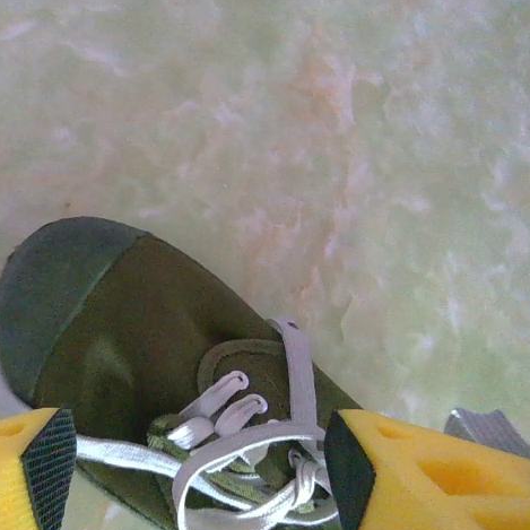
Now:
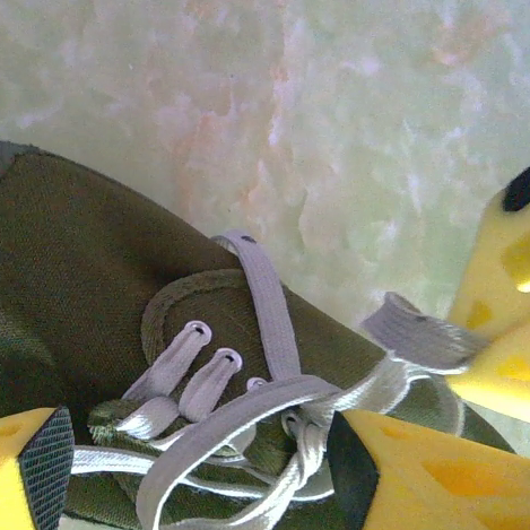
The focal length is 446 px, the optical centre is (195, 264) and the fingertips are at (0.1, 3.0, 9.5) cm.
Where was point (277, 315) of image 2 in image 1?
[305, 385]
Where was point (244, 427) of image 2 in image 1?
[257, 444]
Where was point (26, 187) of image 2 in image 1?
[140, 258]
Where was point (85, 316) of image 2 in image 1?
[161, 353]
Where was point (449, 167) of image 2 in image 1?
[489, 297]
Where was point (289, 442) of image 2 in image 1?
[291, 470]
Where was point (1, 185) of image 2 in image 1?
[125, 255]
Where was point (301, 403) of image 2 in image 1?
[303, 441]
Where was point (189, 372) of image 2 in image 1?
[226, 403]
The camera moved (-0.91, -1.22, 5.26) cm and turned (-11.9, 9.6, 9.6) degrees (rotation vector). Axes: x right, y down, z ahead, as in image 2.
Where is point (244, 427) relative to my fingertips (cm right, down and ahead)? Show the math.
Same point in image 1: (257, 444)
Lens distortion: small
Corrected for the turn = (257, 444) rotated by (11.9, -9.6, -9.6) degrees = (200, 336)
Shift in y = 336 - 427 = -91 px
Pixels from centre = 336 - 264 = 72 px
Depth = (focal length * move down - pixels from centre * move ahead) / shift = (446 * (-1.22) - 72 * 5.26) / (-91) = (-544.12 - 378.72) / (-91) = -922.84 / (-91) = 10.1 cm
Right of the camera = (x - centre x) * depth / focal length = (244 - 195) * 10.1 / 446 = 1.1 cm
Down from the camera = (y - centre y) * depth / focal length = (427 - 264) * 10.1 / 446 = 3.7 cm
Offset = (right, down, depth) - fingertips = (1.1, 3.7, 10.1) - (0.1, 3.0, 9.5) = (1.0, 0.7, 0.6) cm
Between the fingers? yes
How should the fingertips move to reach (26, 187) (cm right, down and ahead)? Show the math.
Same point in image 1: (140, 258)
Lens distortion: small, but the shift is too small to rely on once the turn is undone
Depth by eye ≈ 12.9 cm
Right of the camera = (x - centre x) * depth / focal length = (26 - 195) * 12.9 / 446 = -4.9 cm
Down from the camera = (y - centre y) * depth / focal length = (187 - 264) * 12.9 / 446 = -2.2 cm
Offset = (right, down, depth) - fingertips = (-4.9, -2.2, 12.9) - (0.1, 3.0, 9.5) = (-5.0, -5.2, 3.4) cm
Between the fingers? no
